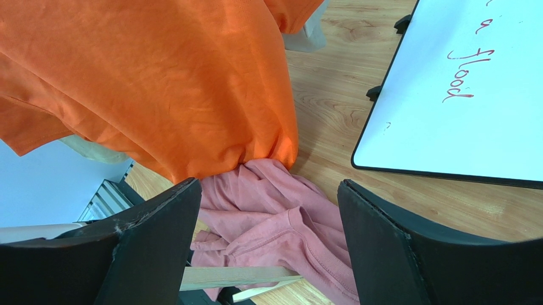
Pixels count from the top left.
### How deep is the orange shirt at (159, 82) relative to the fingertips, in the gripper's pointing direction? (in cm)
About 19.4 centimeters, forward only.

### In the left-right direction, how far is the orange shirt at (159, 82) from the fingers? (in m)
Should be 0.132 meters to the left.

